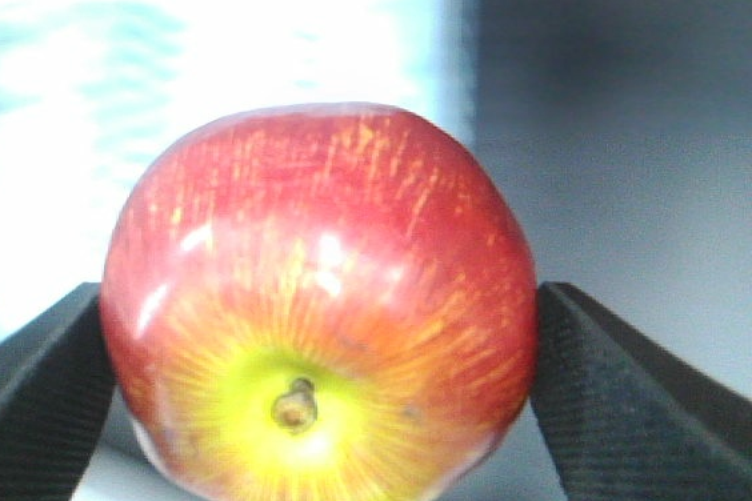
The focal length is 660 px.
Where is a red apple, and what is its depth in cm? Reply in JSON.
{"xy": [319, 307], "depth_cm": 10.0}
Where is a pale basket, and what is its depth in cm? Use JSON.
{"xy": [232, 25], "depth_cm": 38.1}
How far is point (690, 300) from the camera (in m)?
0.33
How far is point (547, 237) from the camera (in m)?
0.35
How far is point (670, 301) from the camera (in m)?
0.33
